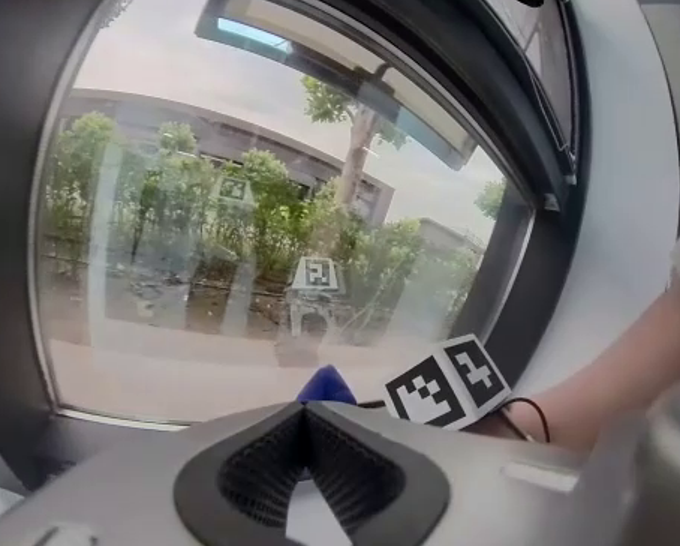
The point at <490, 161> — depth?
~0.426 metres
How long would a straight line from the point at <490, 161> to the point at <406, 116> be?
~0.227 metres
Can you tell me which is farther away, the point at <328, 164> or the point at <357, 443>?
the point at <328, 164>
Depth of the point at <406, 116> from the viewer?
~0.335 metres
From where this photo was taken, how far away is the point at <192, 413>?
~0.286 metres
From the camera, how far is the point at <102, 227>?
~0.202 metres
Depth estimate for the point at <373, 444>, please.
~0.064 metres
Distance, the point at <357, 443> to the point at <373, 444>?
~0.006 metres
